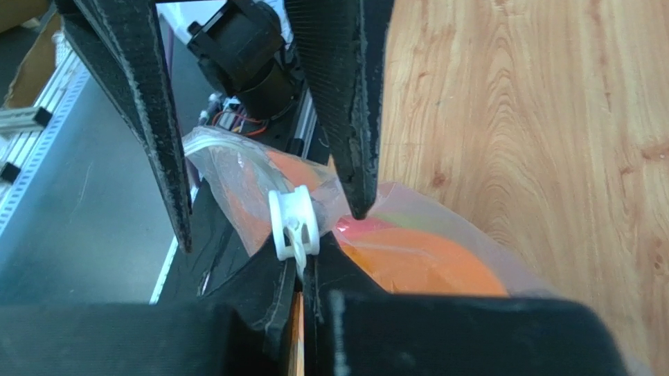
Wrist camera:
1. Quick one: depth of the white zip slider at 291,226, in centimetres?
Looks like 11.8 centimetres.
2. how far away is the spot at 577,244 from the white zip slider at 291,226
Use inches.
Roughly 11.9 inches.
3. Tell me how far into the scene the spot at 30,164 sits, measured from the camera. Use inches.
Somewhere near 26.8 inches.
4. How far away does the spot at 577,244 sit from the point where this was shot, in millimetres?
Estimated at 349 millimetres.
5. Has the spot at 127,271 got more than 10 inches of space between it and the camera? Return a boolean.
true
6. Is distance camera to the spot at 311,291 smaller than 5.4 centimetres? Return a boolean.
false
